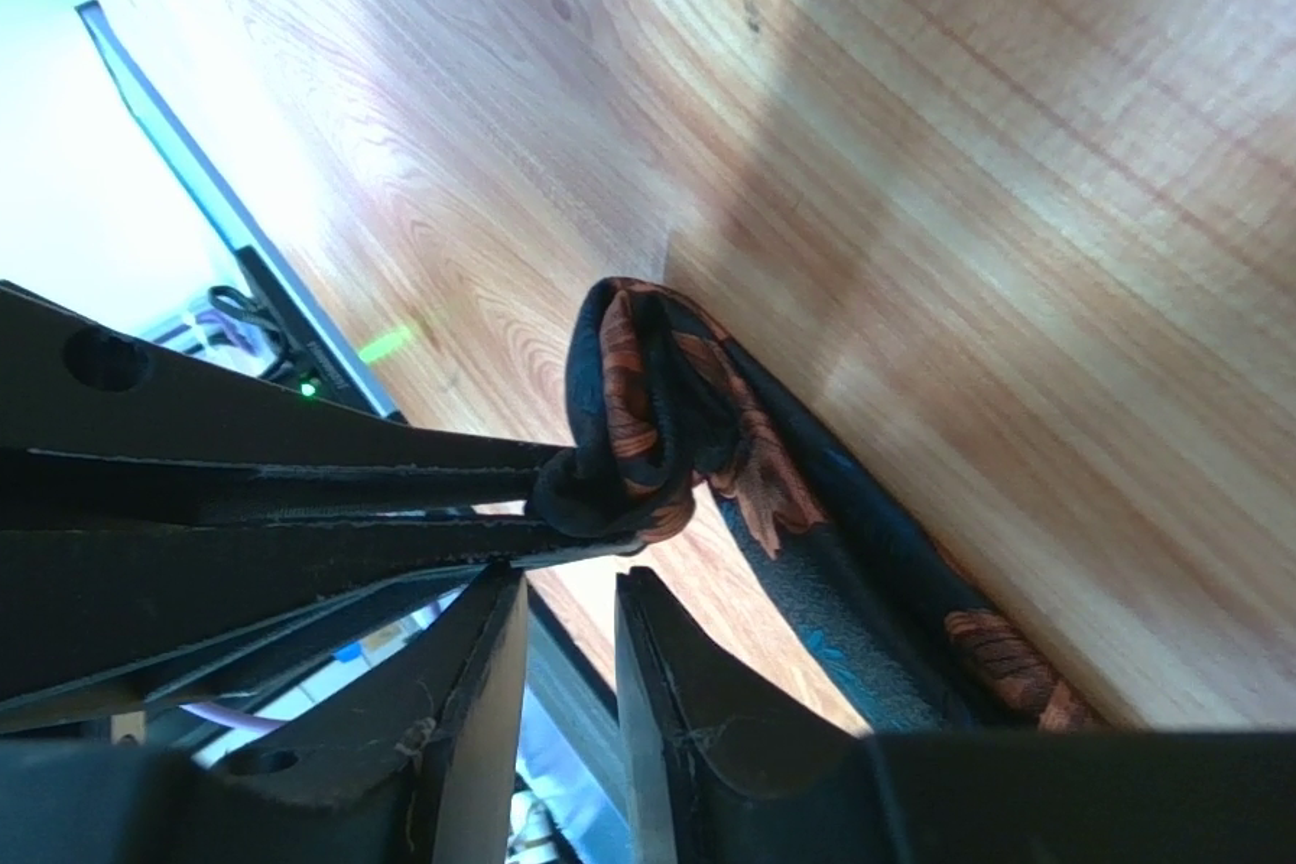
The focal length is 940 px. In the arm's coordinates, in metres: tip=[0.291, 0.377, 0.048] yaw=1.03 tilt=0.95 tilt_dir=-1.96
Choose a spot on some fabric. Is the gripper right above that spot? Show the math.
Fabric: pixel (685, 416)
Going straight down, the gripper lands at: (723, 461)
Gap right in the picture ≈ 0.001 m
Gap up in the picture ≈ 0.023 m
Picture right, in the arm's axes = (cos(yaw), sin(yaw)) = (cos(1.03), sin(1.03)) = (0.515, 0.857)
Picture up, in the arm's axes = (-sin(yaw), cos(yaw)) = (-0.857, 0.515)
Move = gap right × picture right + gap up × picture up = 0.001 × (0.515, 0.857) + 0.023 × (-0.857, 0.515) = (-0.019, 0.013) m
Goal = tip + move = (0.291, 0.377) + (-0.019, 0.013) = (0.272, 0.390) m
Length of the move = √((-0.019)² + 0.013²) = 0.023 m
Lined up (within 0.02 m)? 0.023 ≥ 0.02, so no
